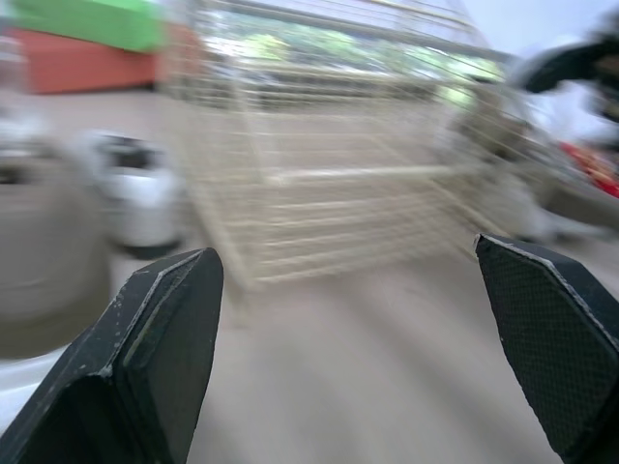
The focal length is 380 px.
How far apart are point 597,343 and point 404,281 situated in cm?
22.0

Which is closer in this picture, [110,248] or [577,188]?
[110,248]

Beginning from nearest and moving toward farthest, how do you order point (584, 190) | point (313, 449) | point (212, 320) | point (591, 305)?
1. point (591, 305)
2. point (212, 320)
3. point (313, 449)
4. point (584, 190)

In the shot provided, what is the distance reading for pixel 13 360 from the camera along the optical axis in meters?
0.163

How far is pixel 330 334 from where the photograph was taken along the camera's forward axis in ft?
0.723

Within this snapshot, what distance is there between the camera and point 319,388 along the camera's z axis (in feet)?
0.621

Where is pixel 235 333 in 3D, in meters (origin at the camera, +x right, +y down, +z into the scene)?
(-0.041, 0.056, 0.206)

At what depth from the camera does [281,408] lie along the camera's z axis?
0.175m

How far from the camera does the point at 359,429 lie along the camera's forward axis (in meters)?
0.175

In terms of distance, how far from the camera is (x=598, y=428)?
61 millimetres

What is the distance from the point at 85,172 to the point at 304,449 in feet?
0.813

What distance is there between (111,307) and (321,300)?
0.604ft

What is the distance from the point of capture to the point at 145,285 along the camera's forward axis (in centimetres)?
7.0

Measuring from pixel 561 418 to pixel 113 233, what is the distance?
24.9 centimetres

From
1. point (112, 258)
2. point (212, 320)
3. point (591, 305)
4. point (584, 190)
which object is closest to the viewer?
point (591, 305)

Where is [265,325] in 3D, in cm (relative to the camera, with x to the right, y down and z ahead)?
(-2.6, 5.4, 21.5)

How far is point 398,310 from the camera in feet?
0.821

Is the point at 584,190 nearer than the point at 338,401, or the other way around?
the point at 338,401

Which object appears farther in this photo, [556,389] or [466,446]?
[466,446]

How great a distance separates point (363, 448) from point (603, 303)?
13.7 cm

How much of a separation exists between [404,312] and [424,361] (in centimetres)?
4.0

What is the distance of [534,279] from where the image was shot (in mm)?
74

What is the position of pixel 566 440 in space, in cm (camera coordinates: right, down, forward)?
(4.5, 3.7, 6.6)
